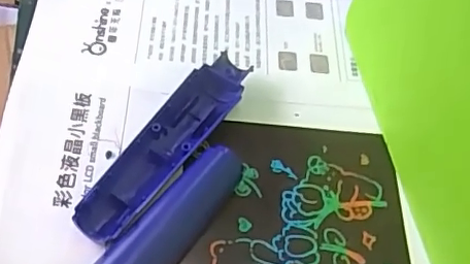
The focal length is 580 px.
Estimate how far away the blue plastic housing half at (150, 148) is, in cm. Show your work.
Endpoints: (234, 64), (86, 235)
Actual span ≈ 15.1 cm
Span in pixels = √((234 − 86)² + (235 − 64)²) = 226 px
Depth = focal length × actual span / span in pixels = 580 × 15.1 / 226 = 38.8 cm
